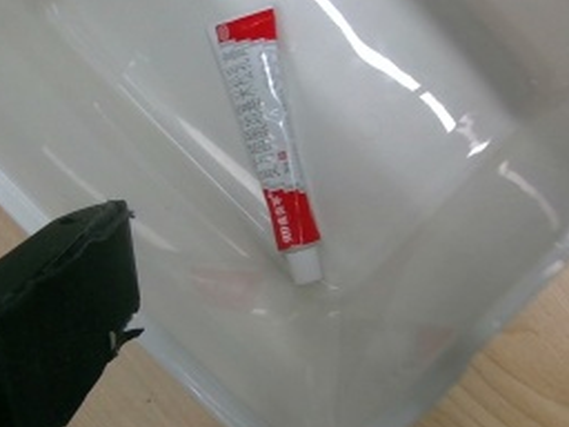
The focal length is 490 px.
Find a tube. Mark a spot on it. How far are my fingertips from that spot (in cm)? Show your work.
Where the fingertips would meet: at (370, 216), depth ≈ 11.2 cm
Tube: at (267, 145), depth ≈ 23.7 cm
Ahead = object depth − fingertip depth = 23.7 − 11.2 = 12.5 cm
Right of the fingertips ≈ -4.0 cm
Down from the fingertips ≈ -2.7 cm
Straight-line distance = √(ahead² + right² + down²) = √(12.5² + (-4.0)² + (-2.7)²) = 13.4 cm
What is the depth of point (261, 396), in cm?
13.5
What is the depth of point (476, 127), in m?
0.24
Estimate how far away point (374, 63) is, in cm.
23.9
